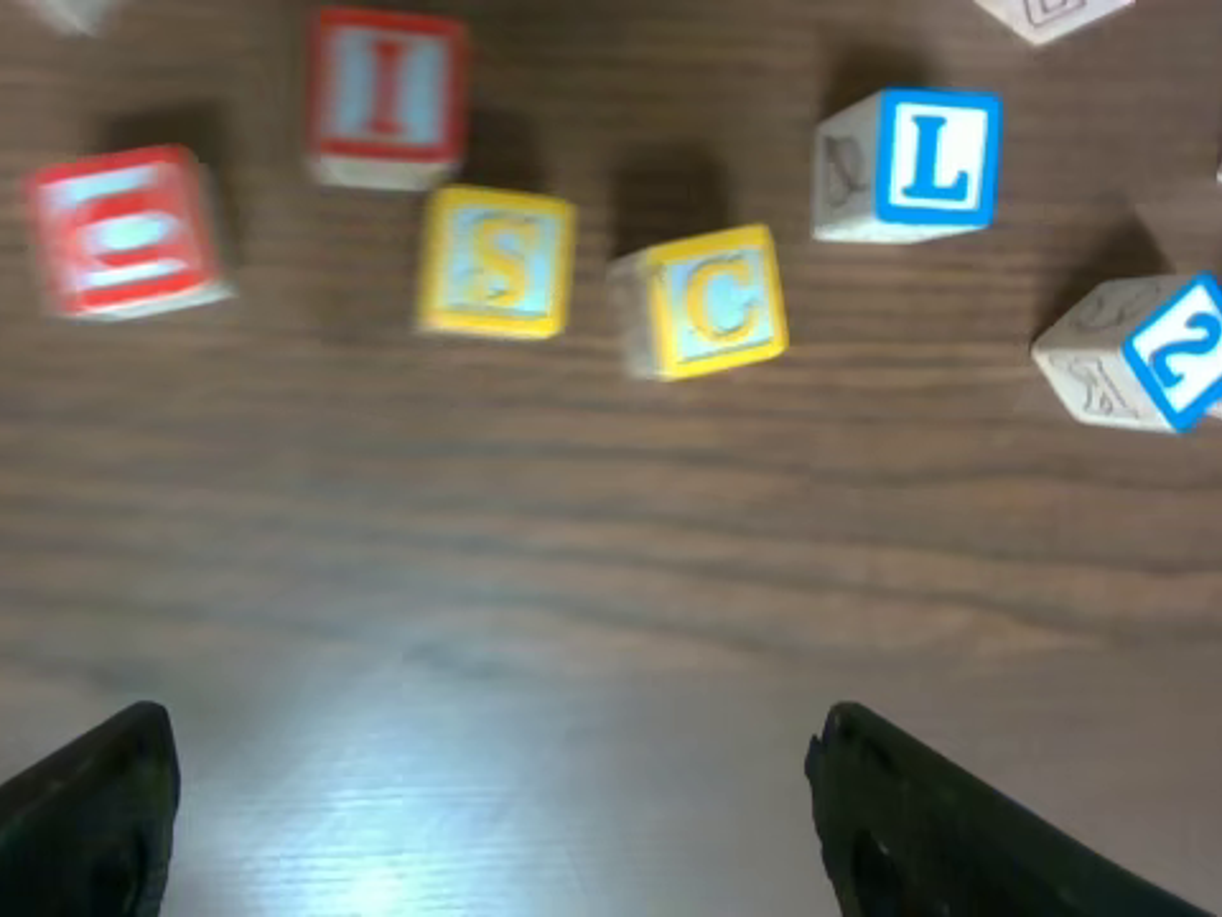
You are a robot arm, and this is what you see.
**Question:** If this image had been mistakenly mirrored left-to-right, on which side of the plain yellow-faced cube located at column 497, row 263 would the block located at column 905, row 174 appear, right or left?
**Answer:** left

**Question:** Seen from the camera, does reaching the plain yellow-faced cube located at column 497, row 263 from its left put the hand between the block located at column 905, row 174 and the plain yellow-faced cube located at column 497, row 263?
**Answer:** no

